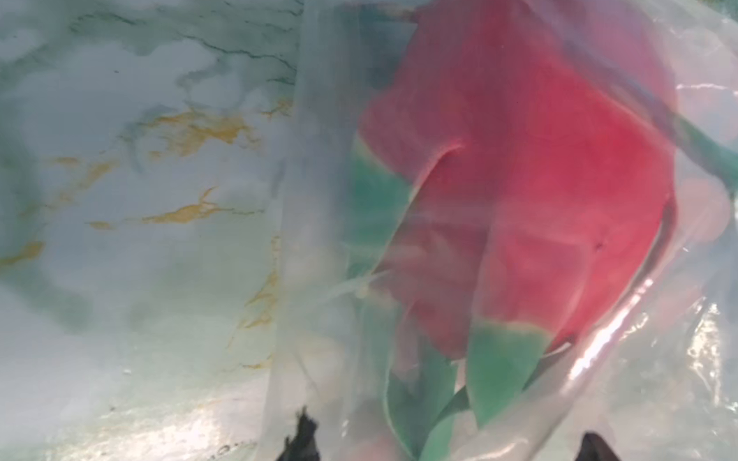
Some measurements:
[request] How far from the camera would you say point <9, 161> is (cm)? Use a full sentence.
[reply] The depth of point <9, 161> is 13cm.
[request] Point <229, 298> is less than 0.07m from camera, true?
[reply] no
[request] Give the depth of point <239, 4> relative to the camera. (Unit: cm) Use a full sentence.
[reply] The estimated depth of point <239, 4> from the camera is 15cm.
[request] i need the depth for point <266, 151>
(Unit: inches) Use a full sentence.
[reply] From the viewpoint of this photo, point <266, 151> is 6in away.
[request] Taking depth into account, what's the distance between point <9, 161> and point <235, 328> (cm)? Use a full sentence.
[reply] The distance from point <9, 161> to point <235, 328> is 7cm.
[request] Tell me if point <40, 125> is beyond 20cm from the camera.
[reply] no
